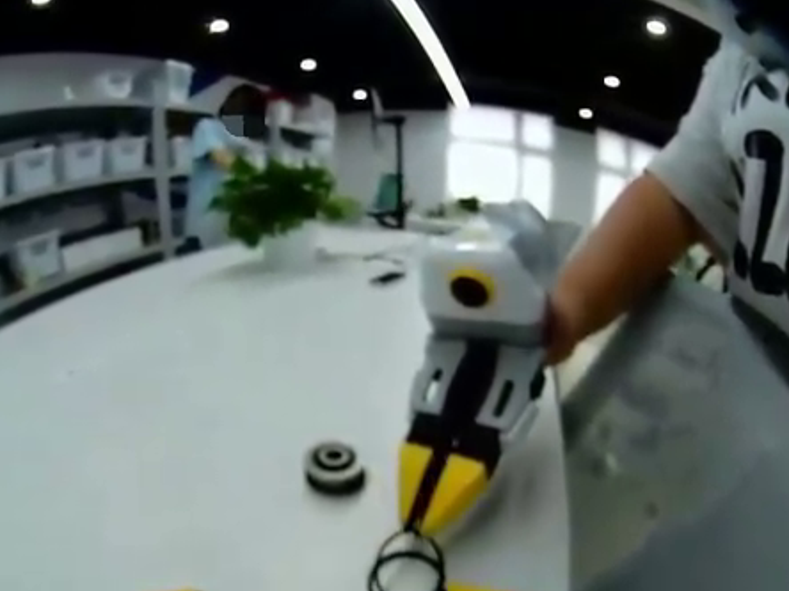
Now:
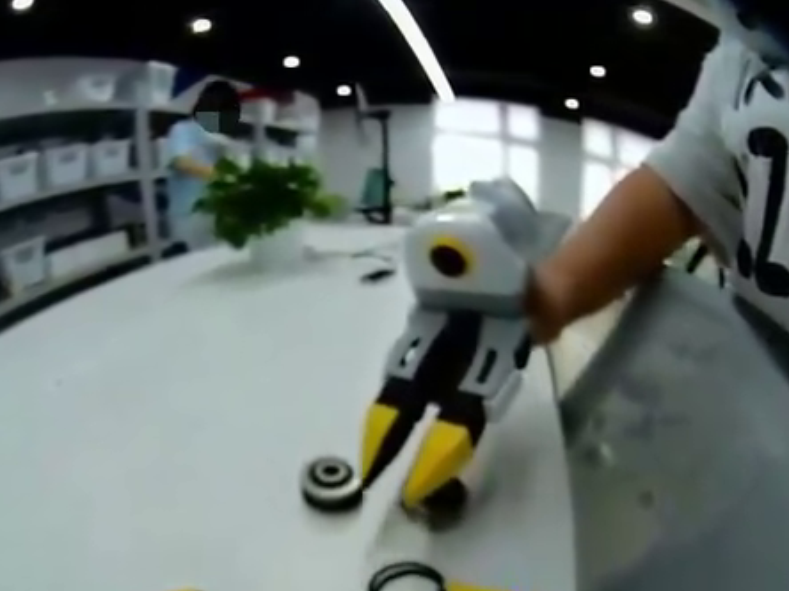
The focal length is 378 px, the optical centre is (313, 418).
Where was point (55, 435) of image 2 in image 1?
[67, 418]
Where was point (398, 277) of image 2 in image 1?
[409, 284]
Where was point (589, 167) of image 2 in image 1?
[602, 178]
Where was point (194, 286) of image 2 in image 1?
[207, 283]
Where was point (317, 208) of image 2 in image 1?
[330, 211]
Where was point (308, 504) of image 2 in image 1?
[311, 489]
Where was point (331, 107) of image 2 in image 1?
[346, 111]
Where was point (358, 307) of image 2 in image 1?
[368, 310]
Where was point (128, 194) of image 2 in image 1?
[143, 191]
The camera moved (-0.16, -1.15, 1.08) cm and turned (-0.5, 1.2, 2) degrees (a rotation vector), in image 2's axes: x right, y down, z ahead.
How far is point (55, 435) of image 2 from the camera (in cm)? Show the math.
In image 1: (67, 418)
Lens distortion: too large to triangulate
Depth ≈ 33.1 cm
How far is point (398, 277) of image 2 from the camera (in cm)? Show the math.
In image 1: (409, 284)
Lens distortion: too large to triangulate
Depth ≈ 77.4 cm
